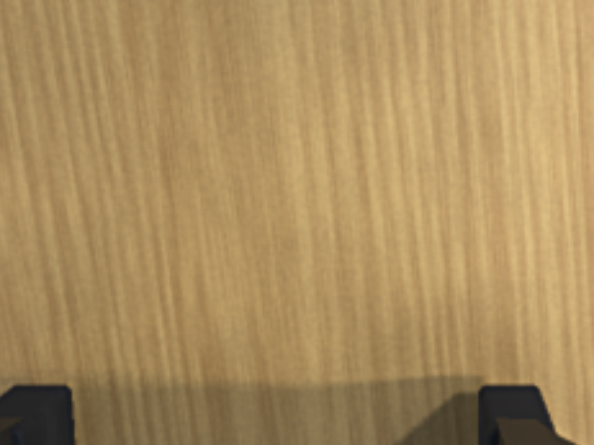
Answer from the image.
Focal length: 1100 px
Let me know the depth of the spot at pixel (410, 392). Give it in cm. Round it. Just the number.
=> 17
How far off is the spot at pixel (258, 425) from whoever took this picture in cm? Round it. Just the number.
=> 17
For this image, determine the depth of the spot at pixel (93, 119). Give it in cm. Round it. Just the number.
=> 17
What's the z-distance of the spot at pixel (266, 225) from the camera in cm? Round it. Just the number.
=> 17
